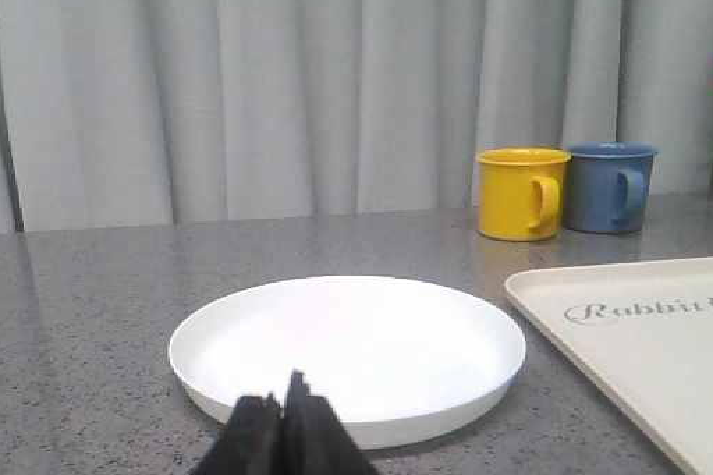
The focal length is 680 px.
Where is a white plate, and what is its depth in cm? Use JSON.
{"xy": [410, 360], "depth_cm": 37.4}
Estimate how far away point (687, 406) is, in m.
0.313
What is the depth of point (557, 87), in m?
0.696
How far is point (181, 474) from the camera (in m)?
0.284
